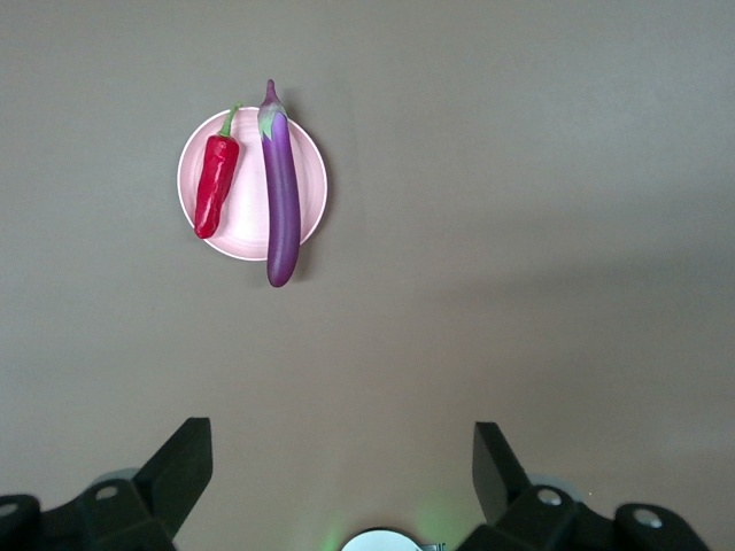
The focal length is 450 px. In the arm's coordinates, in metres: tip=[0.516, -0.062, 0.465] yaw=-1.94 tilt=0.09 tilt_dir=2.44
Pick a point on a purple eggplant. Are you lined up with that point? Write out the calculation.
Purple eggplant: at (284, 235)
Spot straight below the gripper: (373, 268)
Error right in the image ≈ -0.107 m
Error up in the image ≈ 0.053 m
Image right, in the arm's axes = (cos(yaw), sin(yaw)) = (cos(-1.94), sin(-1.94)) = (-0.361, -0.933)
Image up, in the arm's axes = (-sin(yaw), cos(yaw)) = (0.933, -0.361)
Move = error right * image right + error up * image up = -0.107 * (-0.361, -0.933) + 0.053 * (0.933, -0.361) = (0.088, 0.081) m
Target = tip + move = (0.516, -0.062) + (0.088, 0.081) = (0.604, 0.019) m
Length of the move = sqrt(0.088^2 + 0.081^2) = 0.120 m
Lined up (within 0.02 m)? 0.120 >= 0.02, so no
